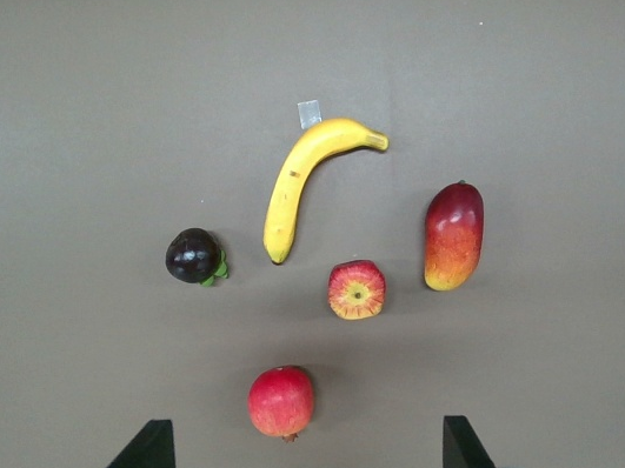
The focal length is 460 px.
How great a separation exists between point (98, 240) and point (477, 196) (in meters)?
0.449

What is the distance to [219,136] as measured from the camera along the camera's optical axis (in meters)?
0.545

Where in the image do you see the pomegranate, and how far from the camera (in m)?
[281,399], 0.506 m

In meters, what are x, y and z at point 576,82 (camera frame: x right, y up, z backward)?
(0.295, 0.170, -0.499)

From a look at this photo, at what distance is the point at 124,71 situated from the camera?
21.54 inches

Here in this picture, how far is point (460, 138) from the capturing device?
0.518 meters

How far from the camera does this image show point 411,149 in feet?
1.722

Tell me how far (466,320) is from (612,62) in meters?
0.333

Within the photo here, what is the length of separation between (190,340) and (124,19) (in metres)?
0.384

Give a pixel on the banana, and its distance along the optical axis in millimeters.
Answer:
(300, 180), 506 millimeters

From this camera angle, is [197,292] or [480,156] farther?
[197,292]

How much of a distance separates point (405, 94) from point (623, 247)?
31.1cm

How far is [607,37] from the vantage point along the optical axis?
0.491m

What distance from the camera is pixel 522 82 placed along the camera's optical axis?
0.505 m

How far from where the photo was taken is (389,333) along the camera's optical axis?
548 mm

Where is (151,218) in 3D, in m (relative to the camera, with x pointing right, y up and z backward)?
(-0.193, 0.019, -0.562)

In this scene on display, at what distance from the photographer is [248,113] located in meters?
0.539

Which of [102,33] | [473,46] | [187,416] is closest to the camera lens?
[473,46]

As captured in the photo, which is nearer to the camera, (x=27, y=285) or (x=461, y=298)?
(x=461, y=298)
